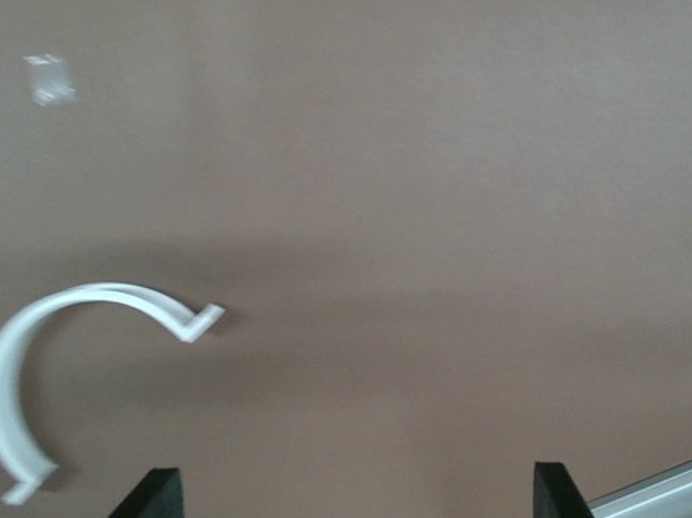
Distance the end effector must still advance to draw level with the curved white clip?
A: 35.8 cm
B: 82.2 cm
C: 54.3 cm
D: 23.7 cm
D: 23.7 cm
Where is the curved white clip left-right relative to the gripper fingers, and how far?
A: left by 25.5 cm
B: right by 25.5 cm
A: left by 25.5 cm
